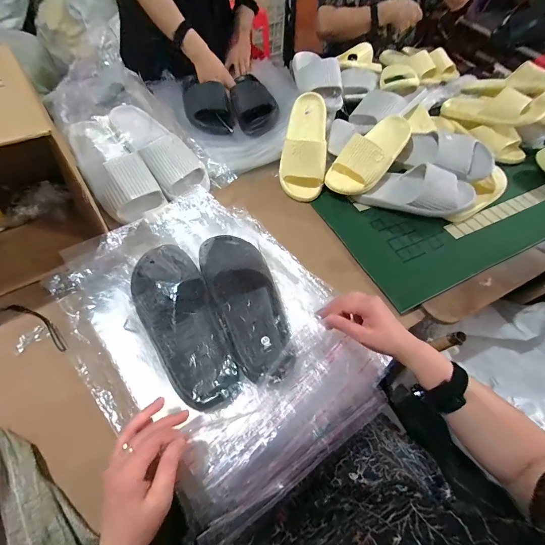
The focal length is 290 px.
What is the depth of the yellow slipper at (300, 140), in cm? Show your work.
Opposite edges: (310, 92), (299, 201)
Physical size parallel to the image plane ~ 25.1 cm
Size in the image = sqrt((310 - 299)**2 + (201 - 92)**2) = 110 px
Depth = focal length * physical size / size in the image = 290 * 25.1 / 110 = 66.2 cm
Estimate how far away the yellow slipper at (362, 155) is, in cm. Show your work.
Opposite edges: (397, 115), (339, 193)
Physical size parallel to the image plane ~ 22.8 cm
Size in the image = sqrt((397 - 339)**2 + (193 - 115)**2) = 97 px
Depth = focal length * physical size / size in the image = 290 * 22.8 / 97 = 68.2 cm
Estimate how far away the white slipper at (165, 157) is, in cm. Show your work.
Opposite edges: (123, 104), (190, 192)
Physical size parallel to the image plane ~ 23.9 cm
Size in the image = sqrt((190 - 123)**2 + (192 - 104)**2) = 111 px
Depth = focal length * physical size / size in the image = 290 * 23.9 / 111 = 62.4 cm
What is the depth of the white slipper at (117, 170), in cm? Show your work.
Opposite edges: (79, 121), (143, 216)
Physical size parallel to the image plane ~ 23.4 cm
Size in the image = sqrt((143 - 79)**2 + (216 - 121)**2) = 115 px
Depth = focal length * physical size / size in the image = 290 * 23.4 / 115 = 59.0 cm
